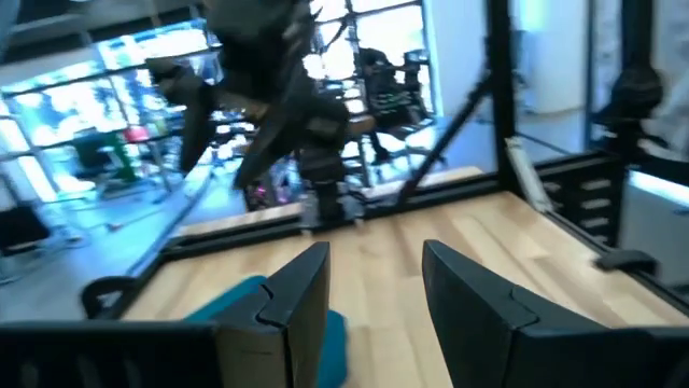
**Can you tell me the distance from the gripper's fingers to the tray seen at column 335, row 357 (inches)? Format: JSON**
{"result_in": 10}

